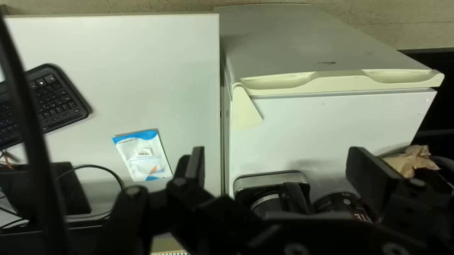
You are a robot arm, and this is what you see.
Q: What's the actual width across the blue-white packet at column 145, row 157? Answer in metres. Digits only.
A: 0.141
Q: Can you tell how far the adjoining white desk at column 142, row 71 is from the camera? Answer in metres. Digits only.
A: 0.686
Q: Please compute the straight-line distance between the adjoining white desk at column 142, row 71 and the blue-white packet at column 145, row 157. Answer in metres. Digits only.
A: 0.304
Q: Compute the depth of the blue-white packet at column 145, row 157 in camera coordinates. Answer in metres. Digits only.
A: 0.857
